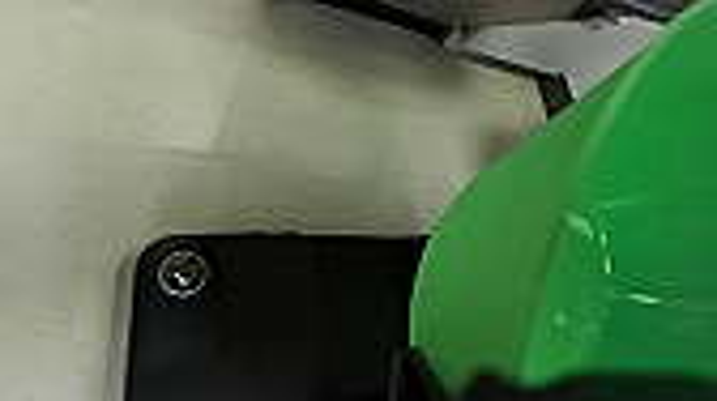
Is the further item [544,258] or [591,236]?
[591,236]

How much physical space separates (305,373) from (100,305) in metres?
0.406

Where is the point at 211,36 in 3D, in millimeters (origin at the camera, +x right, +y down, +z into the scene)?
(-357, -400, 941)

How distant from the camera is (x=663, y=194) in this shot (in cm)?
17.4

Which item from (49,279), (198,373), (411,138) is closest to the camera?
(198,373)

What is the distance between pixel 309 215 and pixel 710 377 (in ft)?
2.497

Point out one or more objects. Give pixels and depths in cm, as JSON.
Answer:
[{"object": "wide bright green bowl", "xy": [578, 245], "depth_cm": 18.6}]

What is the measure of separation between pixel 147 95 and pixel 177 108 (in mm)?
62

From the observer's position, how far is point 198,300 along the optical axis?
474mm

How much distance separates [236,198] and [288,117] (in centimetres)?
25.8

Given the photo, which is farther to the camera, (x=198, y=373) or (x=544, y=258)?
(x=198, y=373)

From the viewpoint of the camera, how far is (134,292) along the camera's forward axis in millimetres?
437

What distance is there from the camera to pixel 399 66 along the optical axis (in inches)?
48.20

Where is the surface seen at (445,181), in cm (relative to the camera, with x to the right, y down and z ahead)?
(26.0, -5.7, 114.6)

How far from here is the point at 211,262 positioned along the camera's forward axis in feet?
1.622

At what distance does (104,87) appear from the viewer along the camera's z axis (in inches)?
31.02

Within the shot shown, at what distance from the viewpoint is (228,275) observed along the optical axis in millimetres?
502

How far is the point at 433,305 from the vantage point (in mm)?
143
